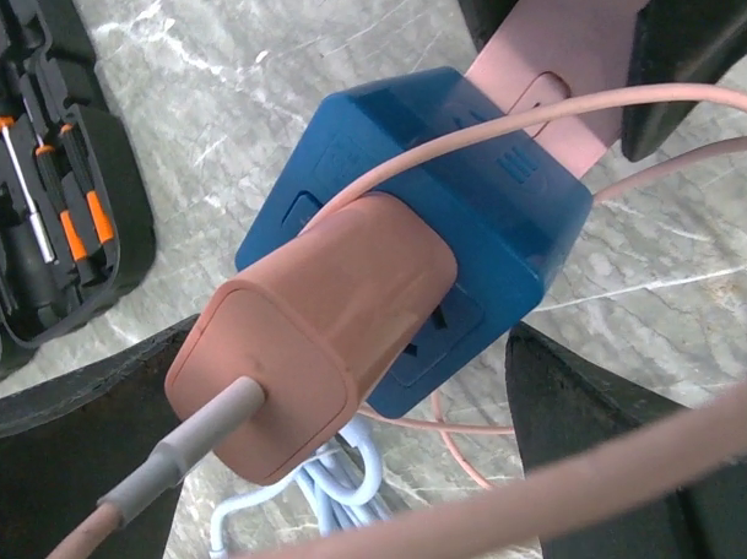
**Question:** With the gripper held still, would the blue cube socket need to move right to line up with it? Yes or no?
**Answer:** No

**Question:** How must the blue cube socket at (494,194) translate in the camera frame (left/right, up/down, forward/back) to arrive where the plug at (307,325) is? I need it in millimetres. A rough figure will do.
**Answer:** left 35, down 24, back 31

